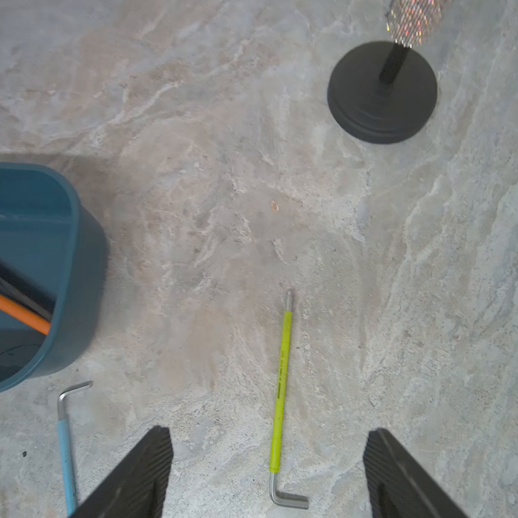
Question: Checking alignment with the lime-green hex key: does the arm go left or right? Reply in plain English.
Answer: From the hand's current position, the lime-green hex key is to the right.

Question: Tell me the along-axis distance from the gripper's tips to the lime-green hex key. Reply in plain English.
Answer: Along the gripper's pointing direction, the lime-green hex key lies ahead of the fingertips by 71 mm.

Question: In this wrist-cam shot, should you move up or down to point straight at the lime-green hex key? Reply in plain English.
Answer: Seen from the hand camera, aiming at the lime-green hex key calls for a shift down.

